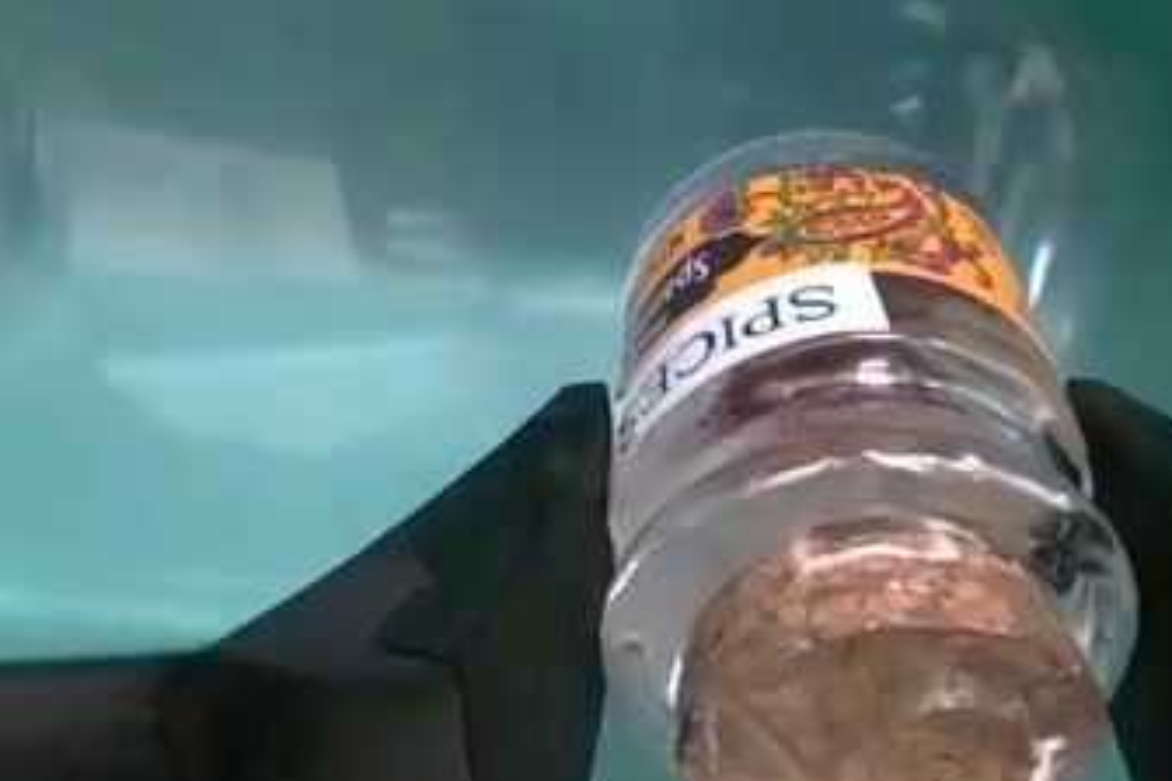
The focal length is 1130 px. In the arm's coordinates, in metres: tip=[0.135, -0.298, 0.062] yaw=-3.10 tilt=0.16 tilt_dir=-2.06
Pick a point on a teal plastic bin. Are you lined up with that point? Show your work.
Teal plastic bin: at (231, 130)
Going straight down, the gripper lands at: (848, 427)
Error right in the picture ≈ -0.078 m
Error up in the picture ≈ 0.021 m
Picture right, in the arm's axes = (cos(yaw), sin(yaw)) = (cos(-3.10), sin(-3.10)) = (-0.999, -0.042)
Picture up, in the arm's axes = (-sin(yaw), cos(yaw)) = (0.042, -0.999)
Move = error right · picture right + error up · picture up = -0.078 · (-0.999, -0.042) + 0.021 · (0.042, -0.999) = (0.079, -0.018) m
Goal = tip + move = (0.135, -0.298) + (0.079, -0.018) = (0.214, -0.316) m
Distance to move = √(0.079² + (-0.018)²) = 0.081 m
Lined up (within 0.02 m)? 0.081 ≥ 0.02, so no
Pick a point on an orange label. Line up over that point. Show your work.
Orange label: at (880, 228)
Going straight down, the gripper lands at: (848, 427)
Error right in the picture ≈ 0.000 m
Error up in the picture ≈ 0.022 m
Picture right, in the arm's axes = (cos(yaw), sin(yaw)) = (cos(-3.10), sin(-3.10)) = (-0.999, -0.042)
Picture up, in the arm's axes = (-sin(yaw), cos(yaw)) = (0.042, -0.999)
Move = error right · picture right + error up · picture up = 0.000 · (-0.999, -0.042) + 0.022 · (0.042, -0.999) = (0.001, -0.022) m
Goal = tip + move = (0.135, -0.298) + (0.001, -0.022) = (0.136, -0.320) m
Distance to move = √(0.001² + (-0.022)²) = 0.022 m
Already lined up (within 0.02 m)? 0.022 ≥ 0.02, so no
